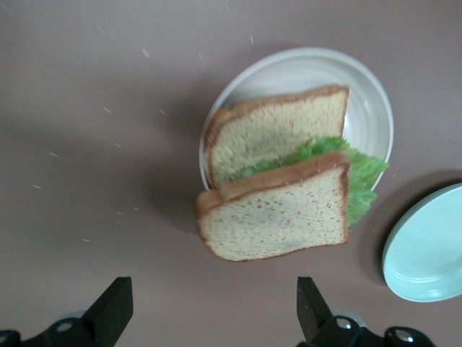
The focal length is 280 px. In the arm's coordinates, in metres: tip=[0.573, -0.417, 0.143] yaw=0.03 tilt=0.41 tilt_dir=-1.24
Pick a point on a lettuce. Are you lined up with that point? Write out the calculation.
Lettuce: at (366, 169)
Going straight down, the gripper lands at: (208, 206)
Offset right in the picture: about 0.161 m
Offset up in the picture: about 0.005 m
Picture right, in the arm's axes = (cos(yaw), sin(yaw)) = (cos(0.03), sin(0.03)) = (1.000, 0.030)
Picture up, in the arm's axes = (-sin(yaw), cos(yaw)) = (-0.030, 1.000)
Move = offset right * picture right + offset up * picture up = 0.161 * (1.000, 0.030) + 0.005 * (-0.030, 1.000) = (0.161, 0.010) m
Target = tip + move = (0.573, -0.417) + (0.161, 0.010) = (0.734, -0.407) m
Distance to move = sqrt(0.161^2 + 0.010^2) = 0.161 m
Lined up (within 0.02 m)? 0.161 >= 0.02, so no
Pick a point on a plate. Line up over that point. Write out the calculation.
Plate: at (422, 251)
Going straight down, the gripper lands at: (208, 206)
Offset right in the picture: about 0.301 m
Offset up in the picture: about -0.152 m
Picture right, in the arm's axes = (cos(yaw), sin(yaw)) = (cos(0.03), sin(0.03)) = (1.000, 0.030)
Picture up, in the arm's axes = (-sin(yaw), cos(yaw)) = (-0.030, 1.000)
Move = offset right * picture right + offset up * picture up = 0.301 * (1.000, 0.030) + (-0.152) * (-0.030, 1.000) = (0.306, -0.143) m
Target = tip + move = (0.573, -0.417) + (0.306, -0.143) = (0.879, -0.560) m
Distance to move = sqrt(0.306^2 + (-0.143)^2) = 0.338 m
Lined up before moving (within 0.02 m)? 0.338 >= 0.02, so no
